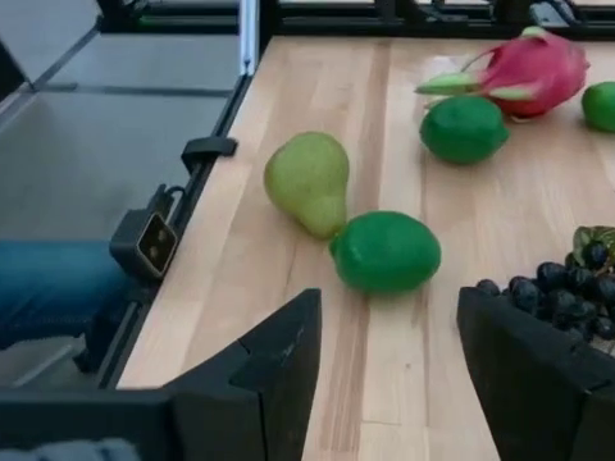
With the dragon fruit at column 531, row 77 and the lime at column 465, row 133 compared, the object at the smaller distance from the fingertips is the lime.
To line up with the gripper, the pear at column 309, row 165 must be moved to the right in this image.
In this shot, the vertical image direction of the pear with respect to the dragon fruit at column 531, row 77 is down.
